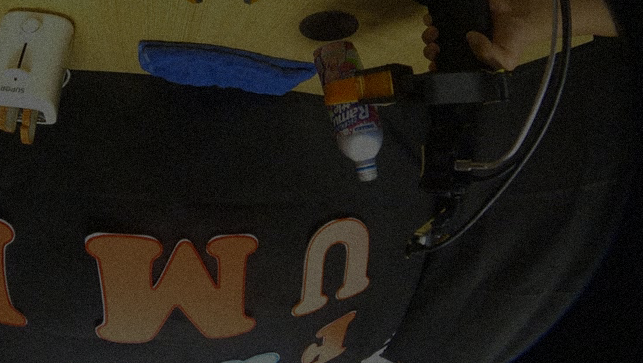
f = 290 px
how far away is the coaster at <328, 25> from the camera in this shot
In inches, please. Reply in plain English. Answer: The depth is 14.8 inches.
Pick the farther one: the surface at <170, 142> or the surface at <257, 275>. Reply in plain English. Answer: The surface at <257, 275> is farther.
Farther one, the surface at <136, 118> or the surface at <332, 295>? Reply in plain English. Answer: The surface at <332, 295> is deeper.
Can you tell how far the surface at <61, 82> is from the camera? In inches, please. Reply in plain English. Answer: It's about 10.5 inches away.
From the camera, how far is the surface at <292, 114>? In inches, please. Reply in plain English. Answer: 28.0 inches.
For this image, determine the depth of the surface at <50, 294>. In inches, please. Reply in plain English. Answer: About 12.2 inches.
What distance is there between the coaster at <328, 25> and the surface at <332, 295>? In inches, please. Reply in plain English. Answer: 30.4 inches
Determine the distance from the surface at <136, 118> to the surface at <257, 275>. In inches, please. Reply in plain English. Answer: Somewhere around 19.1 inches.
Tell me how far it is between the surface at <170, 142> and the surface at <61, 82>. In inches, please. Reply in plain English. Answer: 10.3 inches
